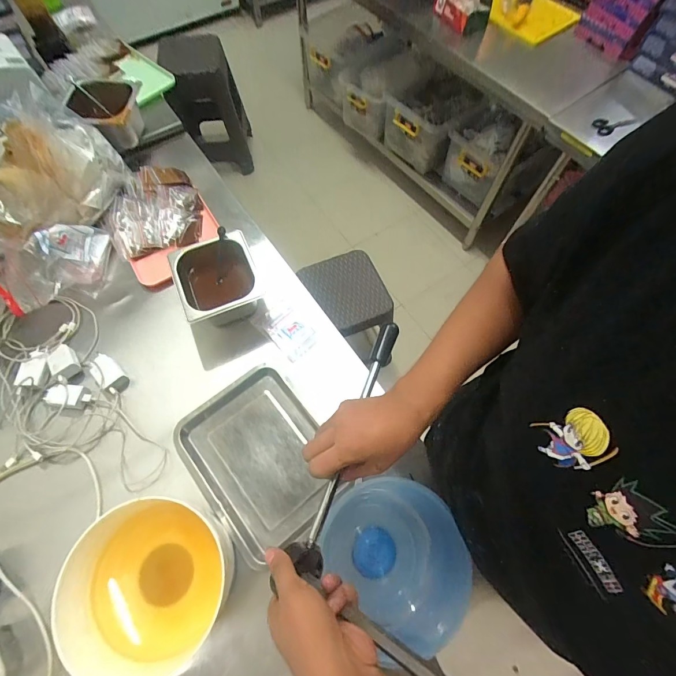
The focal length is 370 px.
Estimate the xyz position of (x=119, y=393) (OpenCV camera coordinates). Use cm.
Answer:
(-44.3, 11.2, 74.4)

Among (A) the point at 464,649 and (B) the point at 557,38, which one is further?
(B) the point at 557,38

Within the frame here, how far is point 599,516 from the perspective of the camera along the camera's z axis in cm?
22.2

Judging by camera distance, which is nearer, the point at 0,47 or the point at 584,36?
the point at 0,47

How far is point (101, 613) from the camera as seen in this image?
0.514 metres

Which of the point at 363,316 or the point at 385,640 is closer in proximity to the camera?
the point at 385,640

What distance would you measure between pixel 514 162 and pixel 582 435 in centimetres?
134.7

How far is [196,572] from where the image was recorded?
565mm

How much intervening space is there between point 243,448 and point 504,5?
1472 mm

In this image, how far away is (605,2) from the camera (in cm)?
105.9

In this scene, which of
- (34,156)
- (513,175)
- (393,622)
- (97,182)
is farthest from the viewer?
(513,175)

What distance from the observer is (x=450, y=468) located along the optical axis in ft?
1.919

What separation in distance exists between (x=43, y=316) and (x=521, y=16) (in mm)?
1574

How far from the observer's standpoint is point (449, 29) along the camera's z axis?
45.95 inches

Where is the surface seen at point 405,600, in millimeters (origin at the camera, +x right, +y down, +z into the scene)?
(105, 408, 571)

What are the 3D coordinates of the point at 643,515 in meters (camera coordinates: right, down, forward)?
(0.165, 0.096, 0.198)

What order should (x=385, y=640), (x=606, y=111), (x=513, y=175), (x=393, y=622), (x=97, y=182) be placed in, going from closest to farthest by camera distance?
1. (x=385, y=640)
2. (x=393, y=622)
3. (x=97, y=182)
4. (x=606, y=111)
5. (x=513, y=175)

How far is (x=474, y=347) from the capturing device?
435mm

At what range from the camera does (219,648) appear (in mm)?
543

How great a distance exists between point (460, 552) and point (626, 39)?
1.460m

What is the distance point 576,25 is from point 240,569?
1.698 m

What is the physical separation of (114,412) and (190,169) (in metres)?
0.613

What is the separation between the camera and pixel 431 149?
1435mm
